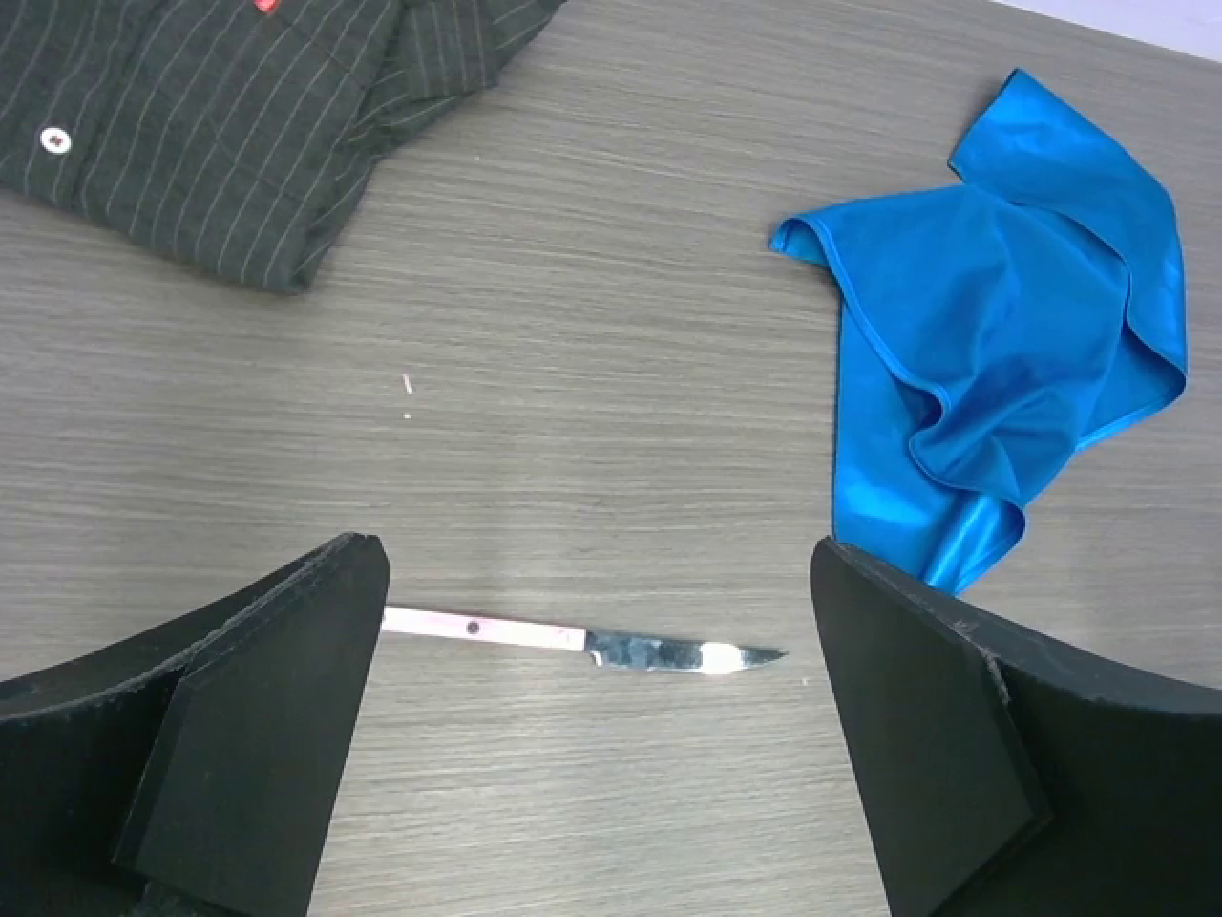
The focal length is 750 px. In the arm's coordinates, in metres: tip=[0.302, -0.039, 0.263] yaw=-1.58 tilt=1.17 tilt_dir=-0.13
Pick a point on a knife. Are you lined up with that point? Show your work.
Knife: pixel (583, 640)
Where the gripper would land if it went straight down: (467, 627)
Error right in the image ≈ 0.061 m
Error up in the image ≈ -0.006 m
Image right, in the arm's axes = (cos(yaw), sin(yaw)) = (cos(-1.58), sin(-1.58)) = (-0.009, -1.000)
Image up, in the arm's axes = (-sin(yaw), cos(yaw)) = (1.000, -0.009)
Move = error right × image right + error up × image up = 0.061 × (-0.009, -1.000) + (-0.006) × (1.000, -0.009) = (-0.007, -0.061) m
Goal = tip + move = (0.302, -0.039) + (-0.007, -0.061) = (0.295, -0.100) m
Distance to move = √((-0.007)² + (-0.061)²) = 0.061 m
Lined up (within 0.02 m)? 0.061 ≥ 0.02, so no
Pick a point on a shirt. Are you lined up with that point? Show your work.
Shirt: pixel (210, 115)
Where the gripper would land if it went straight down: (467, 627)
Error right in the image ≈ -0.137 m
Error up in the image ≈ 0.232 m
Image right, in the arm's axes = (cos(yaw), sin(yaw)) = (cos(-1.58), sin(-1.58)) = (-0.009, -1.000)
Image up, in the arm's axes = (-sin(yaw), cos(yaw)) = (1.000, -0.009)
Move = error right × image right + error up × image up = -0.137 × (-0.009, -1.000) + 0.232 × (1.000, -0.009) = (0.233, 0.135) m
Goal = tip + move = (0.302, -0.039) + (0.233, 0.135) = (0.535, 0.096) m
Distance to move = √(0.233² + 0.135²) = 0.269 m
Lined up (within 0.02 m)? 0.269 ≥ 0.02, so no
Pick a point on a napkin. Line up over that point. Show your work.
Napkin: pixel (993, 363)
Where the gripper would land if it went straight down: (467, 627)
Error right in the image ≈ 0.336 m
Error up in the image ≈ 0.174 m
Image right, in the arm's axes = (cos(yaw), sin(yaw)) = (cos(-1.58), sin(-1.58)) = (-0.009, -1.000)
Image up, in the arm's axes = (-sin(yaw), cos(yaw)) = (1.000, -0.009)
Move = error right × image right + error up × image up = 0.336 × (-0.009, -1.000) + 0.174 × (1.000, -0.009) = (0.171, -0.338) m
Goal = tip + move = (0.302, -0.039) + (0.171, -0.338) = (0.473, -0.377) m
Distance to move = √(0.171² + (-0.338)²) = 0.379 m
Already lined up (within 0.02 m)? 0.379 ≥ 0.02, so no
